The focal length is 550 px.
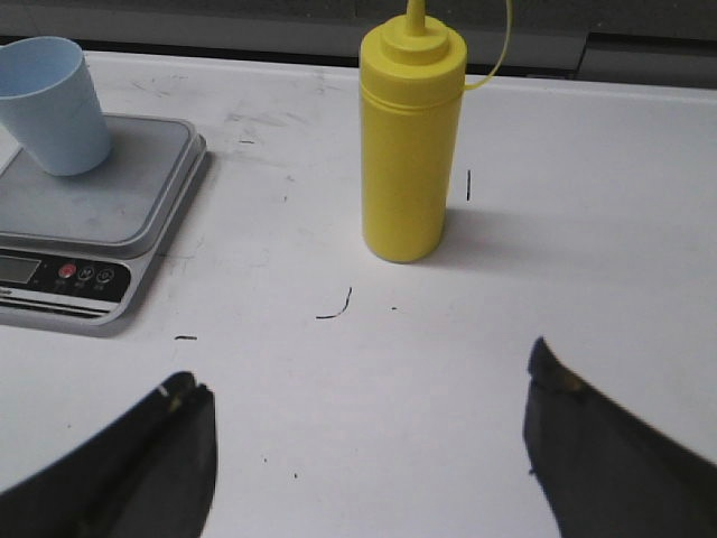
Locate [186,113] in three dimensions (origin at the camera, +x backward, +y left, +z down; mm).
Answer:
(-549, 167, -141)

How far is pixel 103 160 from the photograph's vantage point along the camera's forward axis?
446mm

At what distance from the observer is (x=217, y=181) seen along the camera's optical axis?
48.7cm

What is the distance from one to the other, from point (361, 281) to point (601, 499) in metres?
0.33

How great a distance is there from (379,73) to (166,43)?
1.316 feet

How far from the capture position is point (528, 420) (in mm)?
114

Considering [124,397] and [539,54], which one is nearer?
[124,397]

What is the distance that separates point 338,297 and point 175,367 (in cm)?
12.2

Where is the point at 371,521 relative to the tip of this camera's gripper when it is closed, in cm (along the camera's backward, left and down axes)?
(-19.4, -0.6, 11.6)

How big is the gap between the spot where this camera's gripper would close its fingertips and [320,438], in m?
0.24

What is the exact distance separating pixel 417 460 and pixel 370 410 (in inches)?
1.63

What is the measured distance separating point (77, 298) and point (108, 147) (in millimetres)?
132

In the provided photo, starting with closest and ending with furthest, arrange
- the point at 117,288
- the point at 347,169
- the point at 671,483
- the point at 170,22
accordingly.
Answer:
the point at 671,483 → the point at 117,288 → the point at 347,169 → the point at 170,22

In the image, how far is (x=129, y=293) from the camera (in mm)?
388

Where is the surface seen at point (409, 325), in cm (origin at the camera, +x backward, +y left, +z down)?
(-39.0, -3.9, 4.9)

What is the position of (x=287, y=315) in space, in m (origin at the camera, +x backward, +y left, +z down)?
(-0.398, 0.049, 0.043)

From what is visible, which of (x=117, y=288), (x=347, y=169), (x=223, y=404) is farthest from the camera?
(x=347, y=169)

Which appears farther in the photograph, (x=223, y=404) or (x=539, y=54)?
(x=539, y=54)

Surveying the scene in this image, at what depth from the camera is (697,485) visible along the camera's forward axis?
0.07 m

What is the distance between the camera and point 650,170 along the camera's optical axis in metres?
0.48

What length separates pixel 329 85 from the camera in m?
0.57

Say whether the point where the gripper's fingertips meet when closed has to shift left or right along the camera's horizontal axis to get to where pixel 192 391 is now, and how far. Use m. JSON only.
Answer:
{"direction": "left", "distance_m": 0.033}

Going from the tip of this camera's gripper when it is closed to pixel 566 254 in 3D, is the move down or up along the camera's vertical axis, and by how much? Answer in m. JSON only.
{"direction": "up", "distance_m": 0.033}

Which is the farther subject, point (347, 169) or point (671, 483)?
point (347, 169)

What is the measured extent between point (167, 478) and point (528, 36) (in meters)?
0.56

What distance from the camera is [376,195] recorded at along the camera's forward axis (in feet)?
1.24

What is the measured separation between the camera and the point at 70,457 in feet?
0.26
